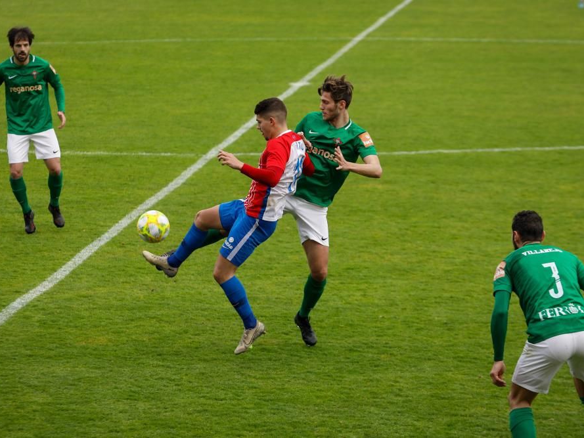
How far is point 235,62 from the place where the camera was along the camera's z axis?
40.4 m

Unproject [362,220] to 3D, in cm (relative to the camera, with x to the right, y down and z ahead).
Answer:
(87, 2, 2224)

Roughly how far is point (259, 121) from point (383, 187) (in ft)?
35.9

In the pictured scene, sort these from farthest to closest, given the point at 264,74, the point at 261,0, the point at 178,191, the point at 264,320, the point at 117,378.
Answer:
the point at 261,0
the point at 264,74
the point at 178,191
the point at 264,320
the point at 117,378

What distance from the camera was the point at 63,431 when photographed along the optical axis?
12.0m

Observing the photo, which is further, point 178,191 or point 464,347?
point 178,191

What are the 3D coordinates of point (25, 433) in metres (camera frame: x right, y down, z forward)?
(-1.75, 1.41, 11.93)

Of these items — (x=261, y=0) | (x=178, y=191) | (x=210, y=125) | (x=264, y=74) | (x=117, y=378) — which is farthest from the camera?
(x=261, y=0)

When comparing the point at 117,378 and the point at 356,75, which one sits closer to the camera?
the point at 117,378

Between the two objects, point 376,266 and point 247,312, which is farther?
point 376,266

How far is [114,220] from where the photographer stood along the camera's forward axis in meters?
21.6

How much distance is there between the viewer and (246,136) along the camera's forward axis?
2919cm

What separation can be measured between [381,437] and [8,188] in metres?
12.5

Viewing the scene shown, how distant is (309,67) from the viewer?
3963 cm

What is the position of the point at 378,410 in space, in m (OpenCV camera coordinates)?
(0.61, 1.37, 12.99)

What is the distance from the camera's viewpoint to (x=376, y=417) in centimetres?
1274

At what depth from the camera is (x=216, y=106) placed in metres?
32.9

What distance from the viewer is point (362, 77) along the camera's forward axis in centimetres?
3850

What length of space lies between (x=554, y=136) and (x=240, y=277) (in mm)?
12518

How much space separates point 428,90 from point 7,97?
16.7m

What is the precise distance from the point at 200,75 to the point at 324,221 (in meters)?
23.0

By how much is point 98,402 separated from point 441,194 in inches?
474

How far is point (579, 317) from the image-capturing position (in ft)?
36.0
